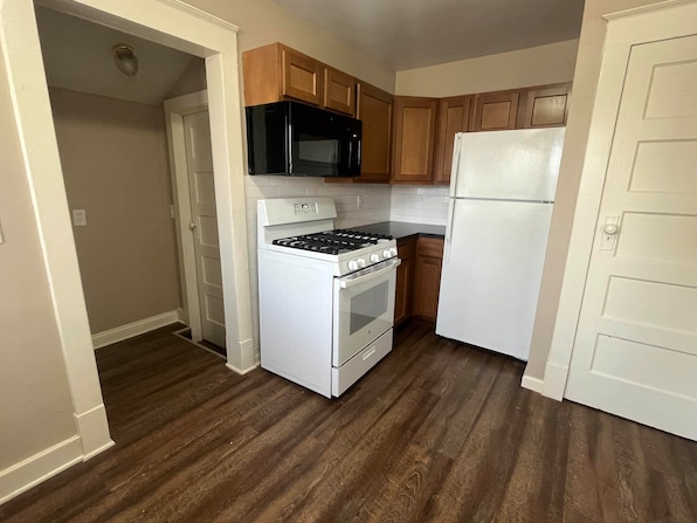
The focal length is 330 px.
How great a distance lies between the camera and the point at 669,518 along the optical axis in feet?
4.60

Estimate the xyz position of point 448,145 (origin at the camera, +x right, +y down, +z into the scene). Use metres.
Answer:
(0.94, -1.09, 3.13)

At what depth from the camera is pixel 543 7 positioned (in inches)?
87.2

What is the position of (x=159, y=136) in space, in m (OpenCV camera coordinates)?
(-1.65, -1.09, 2.88)

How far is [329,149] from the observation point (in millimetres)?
2234

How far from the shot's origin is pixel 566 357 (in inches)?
83.0

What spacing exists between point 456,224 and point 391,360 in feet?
3.94

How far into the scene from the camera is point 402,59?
10.5 ft

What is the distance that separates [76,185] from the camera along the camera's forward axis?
248cm

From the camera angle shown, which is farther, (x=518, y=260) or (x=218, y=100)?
(x=518, y=260)

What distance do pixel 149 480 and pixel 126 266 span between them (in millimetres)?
1925

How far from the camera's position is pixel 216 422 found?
6.20 ft

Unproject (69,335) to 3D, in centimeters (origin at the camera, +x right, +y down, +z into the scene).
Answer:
(-126, 33, 148)

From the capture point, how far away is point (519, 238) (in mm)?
2407

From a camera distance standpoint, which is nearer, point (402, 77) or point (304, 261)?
point (304, 261)

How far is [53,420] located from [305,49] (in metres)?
2.70

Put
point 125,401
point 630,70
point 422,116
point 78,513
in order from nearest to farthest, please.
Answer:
point 78,513, point 630,70, point 125,401, point 422,116

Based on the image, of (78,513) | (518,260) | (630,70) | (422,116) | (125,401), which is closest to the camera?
(78,513)

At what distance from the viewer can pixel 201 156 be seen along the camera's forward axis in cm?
263

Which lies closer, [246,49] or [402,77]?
[246,49]

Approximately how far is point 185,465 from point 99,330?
5.74ft

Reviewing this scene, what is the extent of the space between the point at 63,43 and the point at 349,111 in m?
1.81

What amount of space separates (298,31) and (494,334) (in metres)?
2.71
